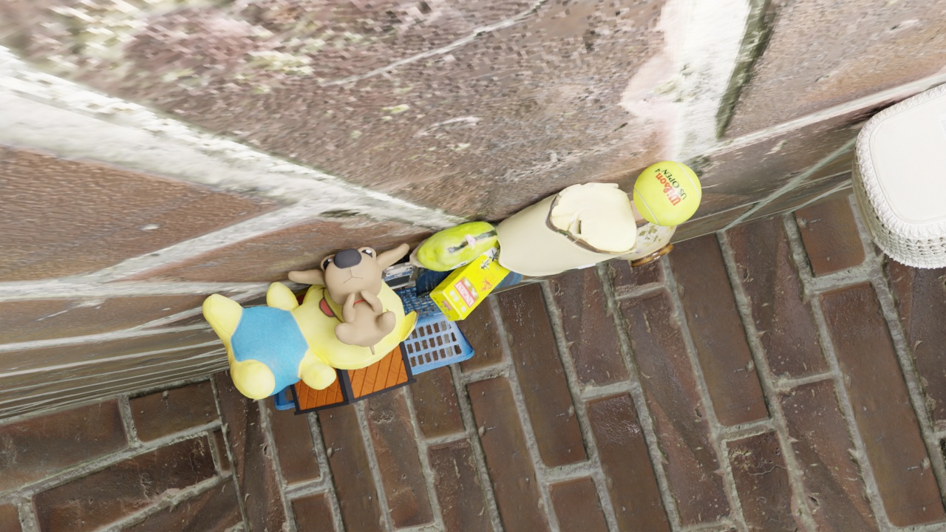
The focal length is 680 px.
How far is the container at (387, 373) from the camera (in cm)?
128.8
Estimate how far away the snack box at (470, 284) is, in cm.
76.9
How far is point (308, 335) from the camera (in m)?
0.738
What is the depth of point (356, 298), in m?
0.652
